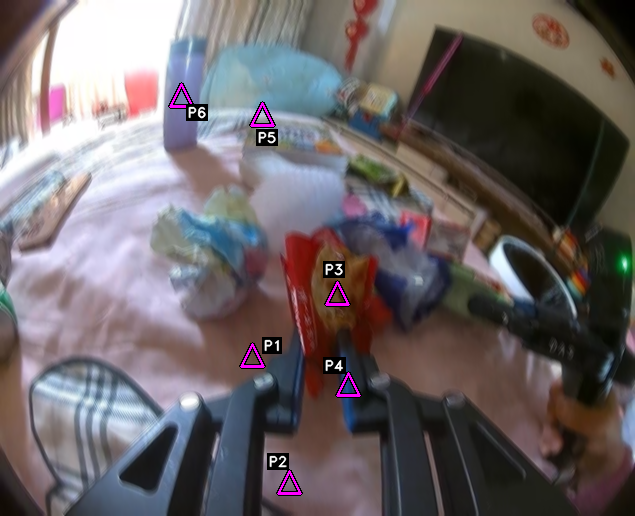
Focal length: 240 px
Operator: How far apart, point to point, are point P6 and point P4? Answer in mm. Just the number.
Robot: 418
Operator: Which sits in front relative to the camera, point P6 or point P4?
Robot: point P4
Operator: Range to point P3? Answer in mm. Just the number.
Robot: 117
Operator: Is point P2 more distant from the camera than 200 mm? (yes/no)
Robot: no
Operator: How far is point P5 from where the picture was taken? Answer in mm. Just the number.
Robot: 488
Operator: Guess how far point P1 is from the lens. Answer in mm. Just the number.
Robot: 144
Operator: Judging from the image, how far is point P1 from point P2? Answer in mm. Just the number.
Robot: 82
